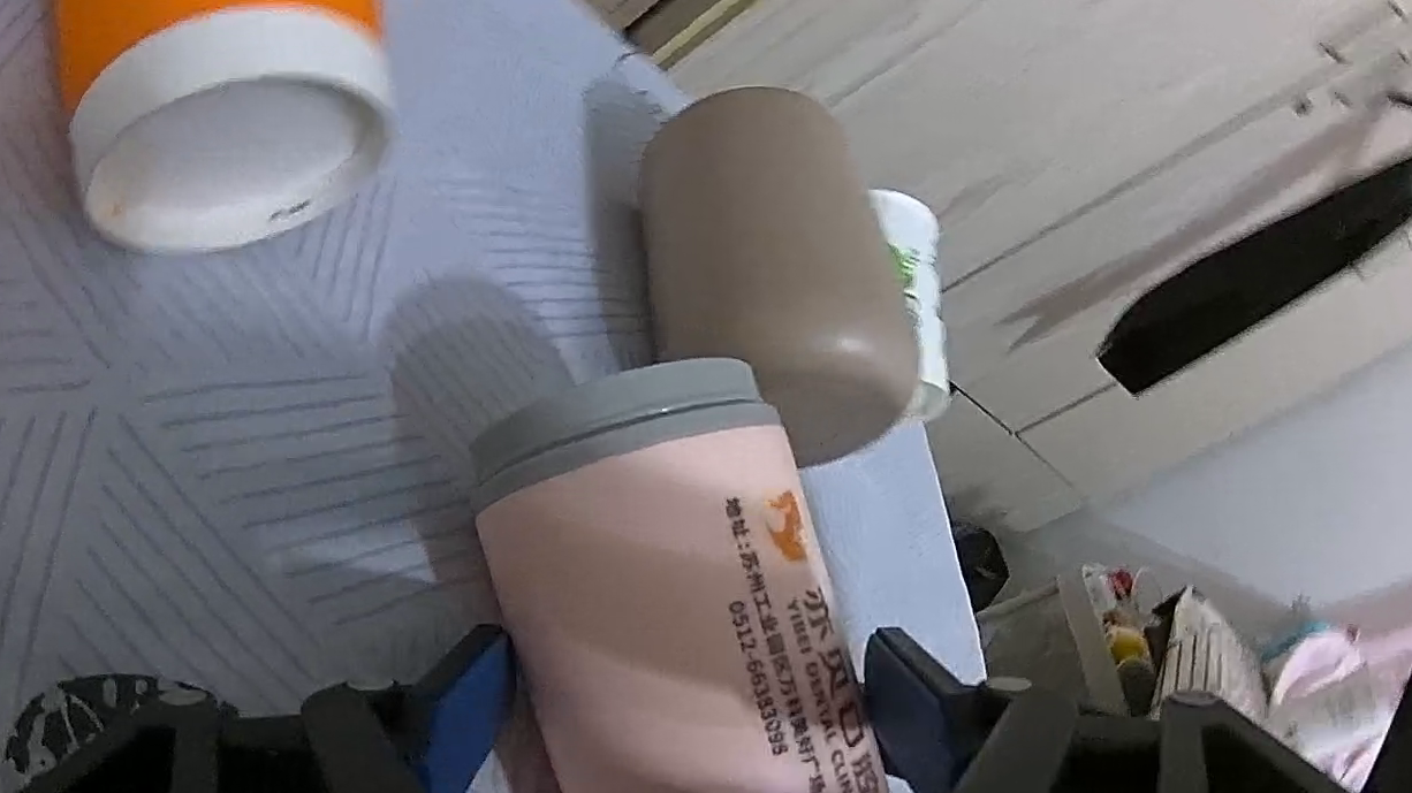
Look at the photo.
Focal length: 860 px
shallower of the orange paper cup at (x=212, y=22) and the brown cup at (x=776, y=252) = The orange paper cup.
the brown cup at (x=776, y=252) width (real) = 7 centimetres.
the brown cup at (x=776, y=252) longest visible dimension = 12 centimetres.
